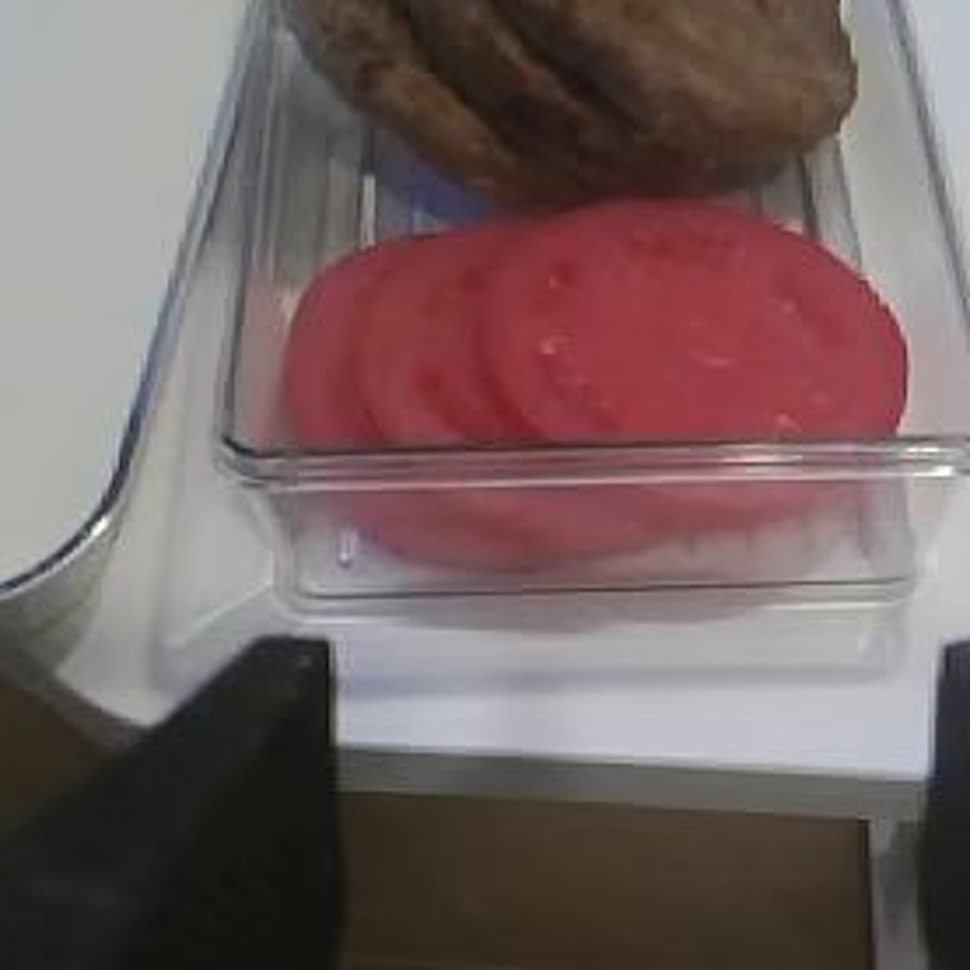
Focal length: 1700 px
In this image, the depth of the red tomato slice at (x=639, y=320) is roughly 332 mm.
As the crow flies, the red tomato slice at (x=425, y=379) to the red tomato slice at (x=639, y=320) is 44 mm.
